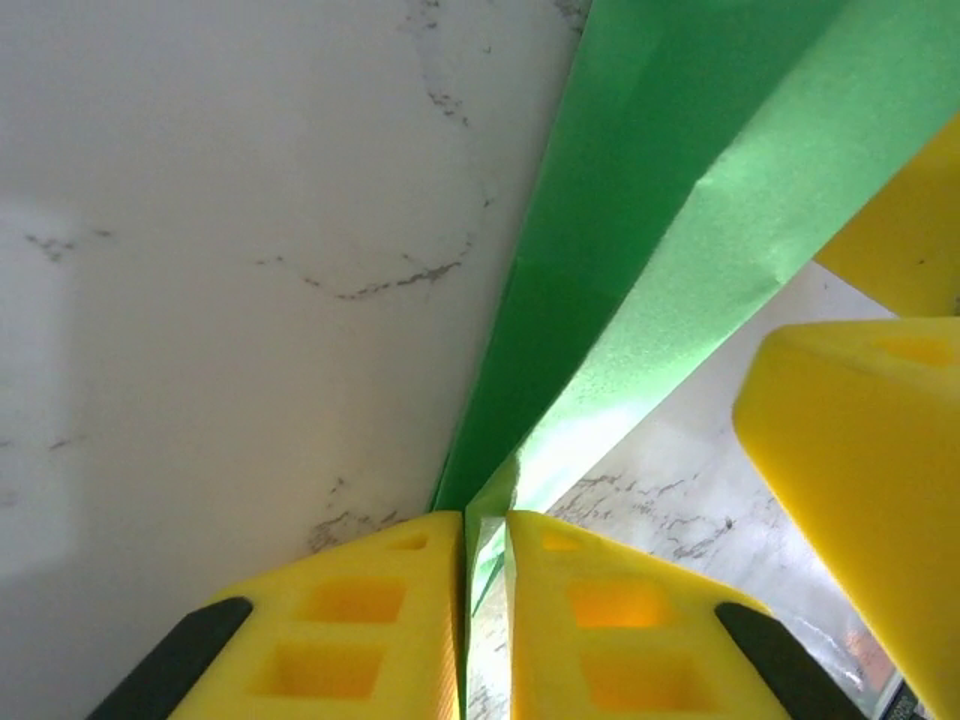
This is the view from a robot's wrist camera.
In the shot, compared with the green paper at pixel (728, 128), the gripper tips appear lower.
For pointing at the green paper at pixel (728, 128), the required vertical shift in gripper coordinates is up.
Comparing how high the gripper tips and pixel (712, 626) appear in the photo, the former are higher.
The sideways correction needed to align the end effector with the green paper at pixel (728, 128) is 3 centimeters to the right.
